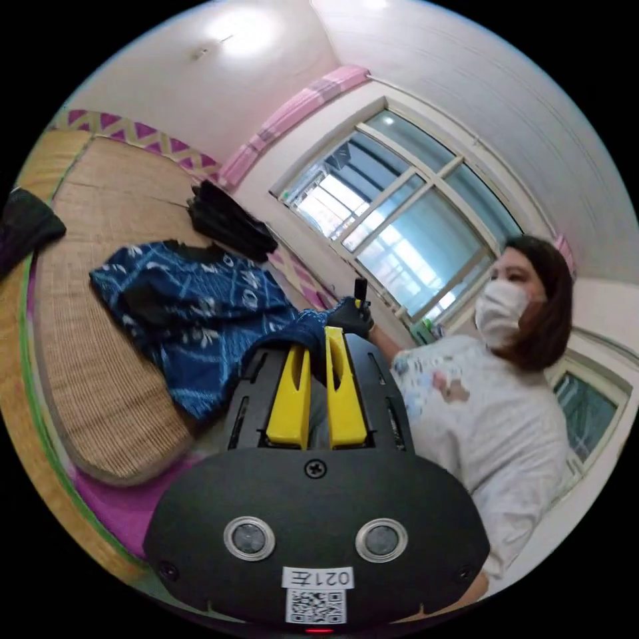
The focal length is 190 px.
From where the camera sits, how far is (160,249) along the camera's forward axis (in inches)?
16.01

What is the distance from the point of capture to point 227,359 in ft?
1.261

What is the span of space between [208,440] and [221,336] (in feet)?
0.815

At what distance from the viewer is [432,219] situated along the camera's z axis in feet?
5.313

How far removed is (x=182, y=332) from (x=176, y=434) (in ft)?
0.685

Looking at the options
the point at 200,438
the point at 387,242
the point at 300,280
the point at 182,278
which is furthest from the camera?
the point at 387,242

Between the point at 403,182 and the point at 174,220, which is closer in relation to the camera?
the point at 174,220

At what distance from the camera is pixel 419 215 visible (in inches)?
64.65

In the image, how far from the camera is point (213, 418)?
0.910ft

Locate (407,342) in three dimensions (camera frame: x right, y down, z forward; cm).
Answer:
(89.5, 16.7, 182.7)

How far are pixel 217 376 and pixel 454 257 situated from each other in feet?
7.503

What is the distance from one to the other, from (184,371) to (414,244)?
83.99 inches

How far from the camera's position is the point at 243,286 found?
24.55 inches

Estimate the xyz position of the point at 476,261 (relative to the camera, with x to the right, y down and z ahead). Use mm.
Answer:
(1713, -721, 1578)

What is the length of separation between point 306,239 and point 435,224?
4.639 ft

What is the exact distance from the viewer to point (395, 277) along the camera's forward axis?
6.112 feet

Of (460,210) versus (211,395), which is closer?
(211,395)

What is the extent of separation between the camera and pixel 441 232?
64.26 inches

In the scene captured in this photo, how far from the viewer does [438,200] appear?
153.9cm

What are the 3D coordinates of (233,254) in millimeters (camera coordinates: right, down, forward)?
(-394, -322, 751)

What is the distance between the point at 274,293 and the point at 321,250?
122.3 centimetres

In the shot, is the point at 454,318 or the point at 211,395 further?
the point at 454,318

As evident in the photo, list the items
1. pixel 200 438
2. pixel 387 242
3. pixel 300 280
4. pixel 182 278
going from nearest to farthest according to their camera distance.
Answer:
pixel 200 438 → pixel 182 278 → pixel 300 280 → pixel 387 242
